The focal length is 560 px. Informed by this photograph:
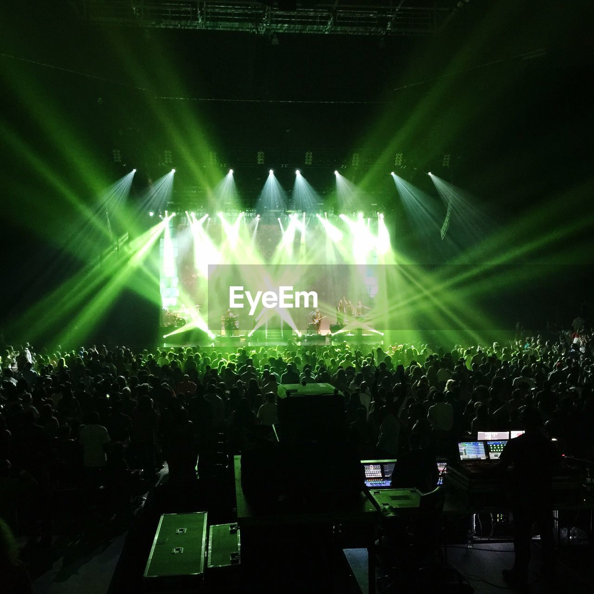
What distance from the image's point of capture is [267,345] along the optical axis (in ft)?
63.3

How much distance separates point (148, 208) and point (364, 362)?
414 inches

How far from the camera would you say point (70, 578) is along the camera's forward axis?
192 inches

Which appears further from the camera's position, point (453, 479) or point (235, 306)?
point (235, 306)

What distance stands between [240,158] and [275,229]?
8515 millimetres

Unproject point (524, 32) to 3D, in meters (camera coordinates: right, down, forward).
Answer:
(4.04, -4.70, 9.87)

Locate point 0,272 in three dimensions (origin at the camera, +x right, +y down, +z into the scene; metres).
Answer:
(-8.99, -0.74, 16.86)

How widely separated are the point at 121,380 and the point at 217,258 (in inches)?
587

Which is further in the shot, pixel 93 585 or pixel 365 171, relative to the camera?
pixel 365 171

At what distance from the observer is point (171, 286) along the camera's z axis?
23.4 metres

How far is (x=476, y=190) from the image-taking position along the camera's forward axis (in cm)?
1611

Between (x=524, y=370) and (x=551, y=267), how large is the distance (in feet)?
39.8

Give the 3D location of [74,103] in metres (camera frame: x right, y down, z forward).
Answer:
(-4.56, -3.96, 11.38)

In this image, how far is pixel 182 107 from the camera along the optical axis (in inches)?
508

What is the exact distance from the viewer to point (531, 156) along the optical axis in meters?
14.3

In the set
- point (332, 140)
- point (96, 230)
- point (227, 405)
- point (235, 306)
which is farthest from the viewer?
point (235, 306)

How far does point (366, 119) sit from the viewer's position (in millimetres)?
13344

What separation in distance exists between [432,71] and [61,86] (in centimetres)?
740

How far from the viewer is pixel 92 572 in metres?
4.99

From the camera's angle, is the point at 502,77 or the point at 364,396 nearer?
the point at 364,396

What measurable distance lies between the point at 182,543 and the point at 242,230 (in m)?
20.3

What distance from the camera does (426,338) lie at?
19938mm

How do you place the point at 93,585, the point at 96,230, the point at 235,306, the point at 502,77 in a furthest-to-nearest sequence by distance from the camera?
the point at 235,306 > the point at 96,230 > the point at 502,77 > the point at 93,585
